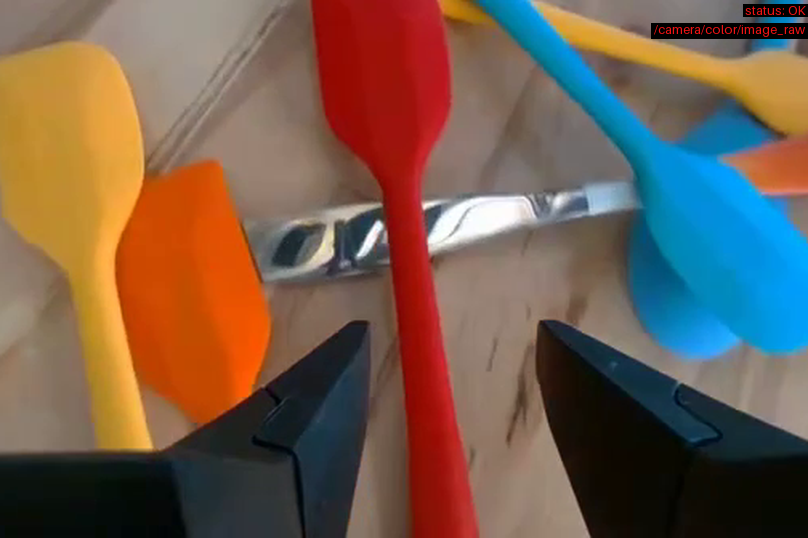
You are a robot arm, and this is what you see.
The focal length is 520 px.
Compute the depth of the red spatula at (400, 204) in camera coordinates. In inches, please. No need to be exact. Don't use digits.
Six inches.
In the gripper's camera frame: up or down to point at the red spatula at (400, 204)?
Up.
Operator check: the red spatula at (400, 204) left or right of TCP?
Left.
